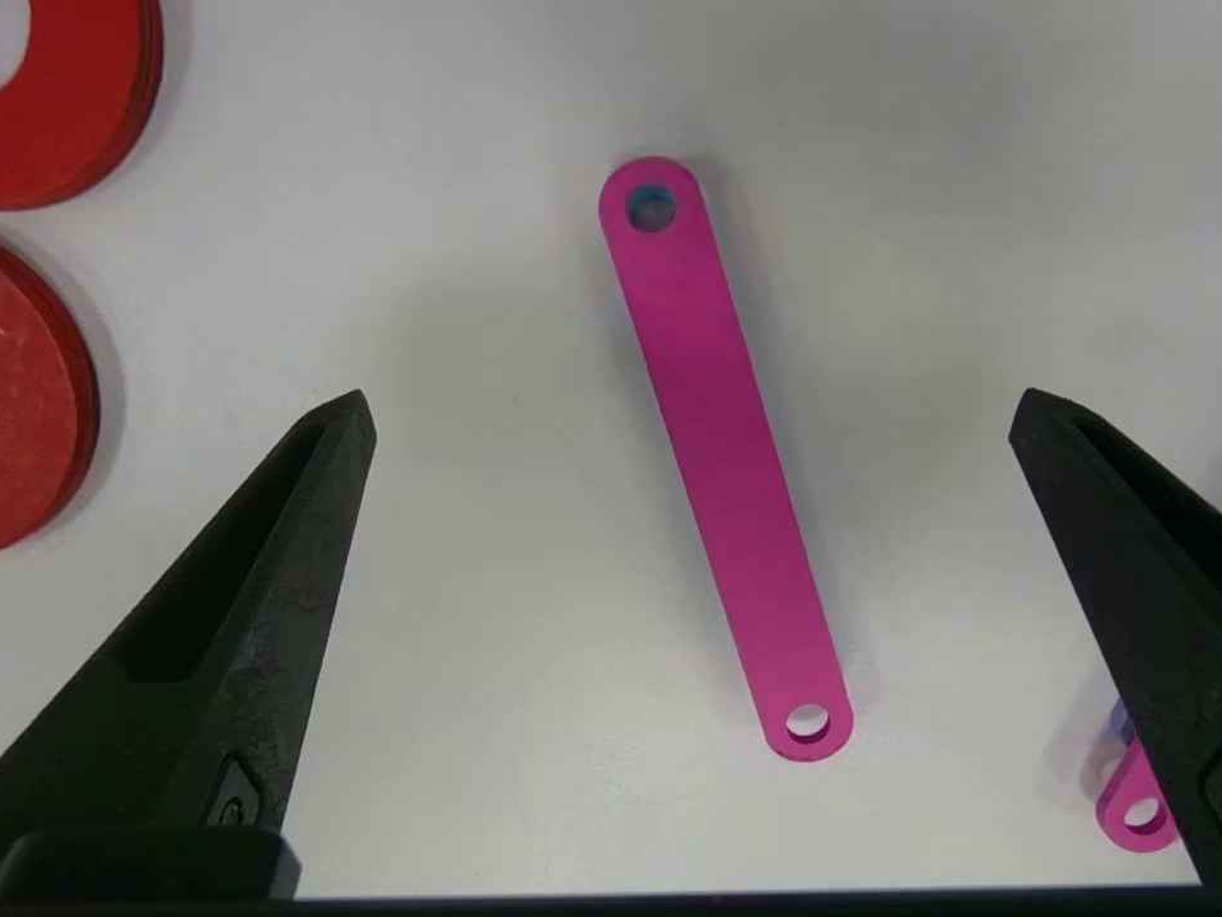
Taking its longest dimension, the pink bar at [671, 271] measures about 13.0 centimeters.
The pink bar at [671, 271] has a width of 1.9 centimeters.
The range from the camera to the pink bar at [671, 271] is 15.8 centimeters.
